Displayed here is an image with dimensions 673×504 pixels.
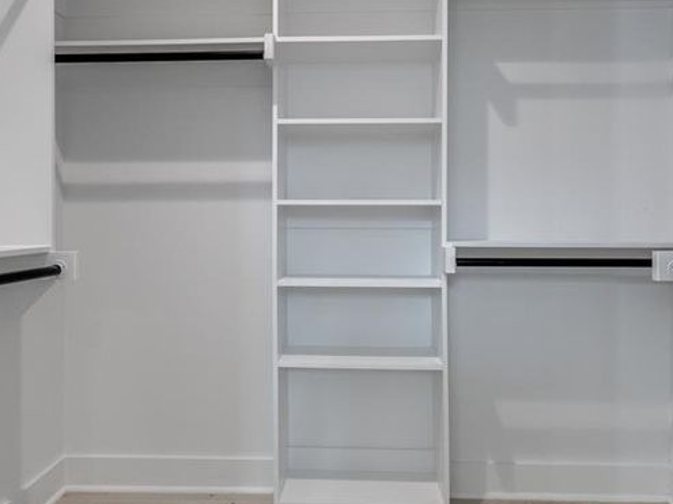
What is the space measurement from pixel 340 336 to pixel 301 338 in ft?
0.47

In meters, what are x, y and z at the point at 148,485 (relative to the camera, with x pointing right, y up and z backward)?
(-0.68, -0.85, -2.34)

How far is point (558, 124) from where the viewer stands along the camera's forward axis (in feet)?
7.30

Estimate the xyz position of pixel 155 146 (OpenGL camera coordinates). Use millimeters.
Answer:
(-656, 387, -2279)

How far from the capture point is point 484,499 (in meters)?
2.28

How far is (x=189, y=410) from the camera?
7.65ft

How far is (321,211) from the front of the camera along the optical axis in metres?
2.21

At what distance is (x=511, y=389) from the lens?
2.29 metres

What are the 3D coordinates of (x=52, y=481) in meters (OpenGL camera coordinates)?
(-0.99, -0.80, -2.23)

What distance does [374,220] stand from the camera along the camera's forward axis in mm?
2266

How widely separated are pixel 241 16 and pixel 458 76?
804mm

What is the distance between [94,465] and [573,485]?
1716 mm

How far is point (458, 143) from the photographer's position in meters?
2.23

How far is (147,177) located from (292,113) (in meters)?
0.58

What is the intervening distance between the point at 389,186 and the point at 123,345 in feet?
3.71

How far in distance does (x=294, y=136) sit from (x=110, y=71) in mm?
705

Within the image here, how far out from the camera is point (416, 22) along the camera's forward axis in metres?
2.20

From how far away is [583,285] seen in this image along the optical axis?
89.1 inches
